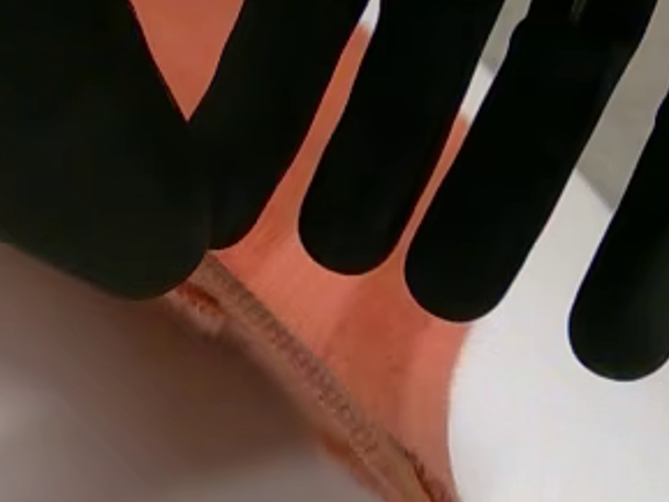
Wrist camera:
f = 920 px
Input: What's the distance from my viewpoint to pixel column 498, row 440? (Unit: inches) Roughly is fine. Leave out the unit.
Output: 12
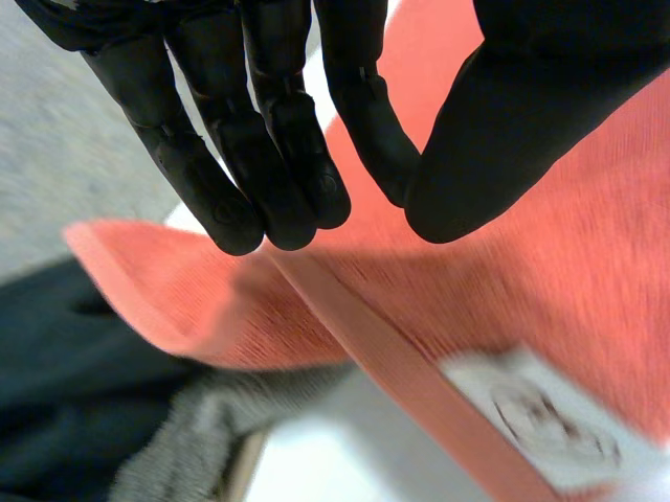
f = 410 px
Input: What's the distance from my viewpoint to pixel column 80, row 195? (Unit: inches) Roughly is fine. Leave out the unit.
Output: 22
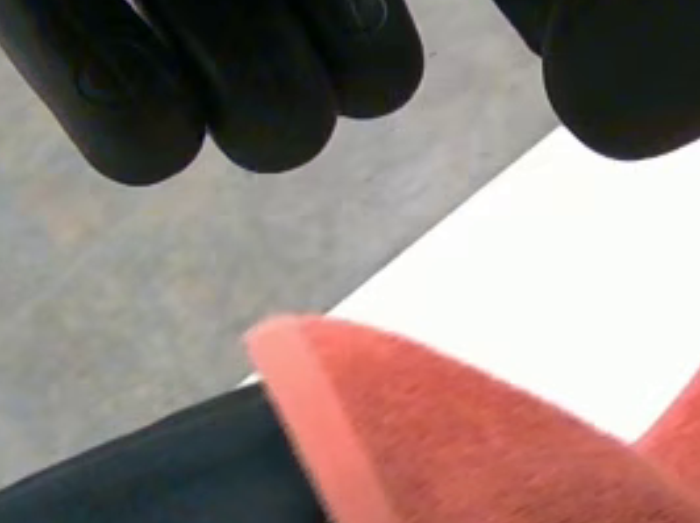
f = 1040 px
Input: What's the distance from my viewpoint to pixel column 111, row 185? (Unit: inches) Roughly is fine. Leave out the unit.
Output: 24
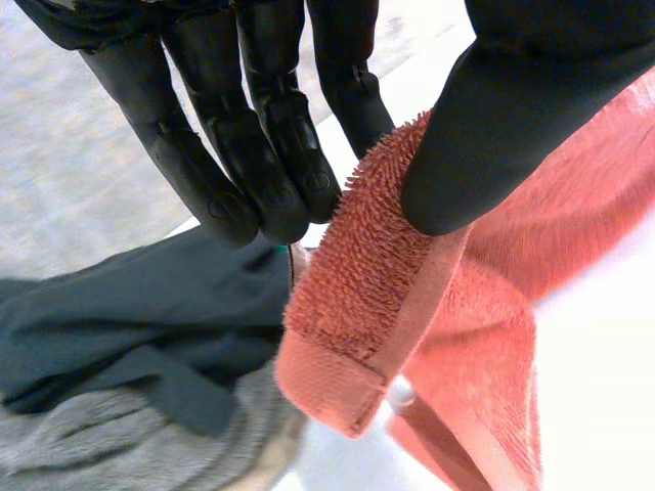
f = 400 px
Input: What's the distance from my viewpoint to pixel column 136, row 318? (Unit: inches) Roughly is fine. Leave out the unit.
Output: 10
